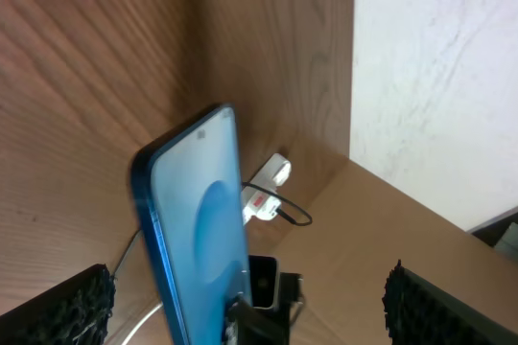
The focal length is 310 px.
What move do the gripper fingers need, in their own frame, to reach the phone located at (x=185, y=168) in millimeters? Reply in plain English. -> The move is 24 millimeters to the left, 22 millimeters up and 36 millimeters forward.
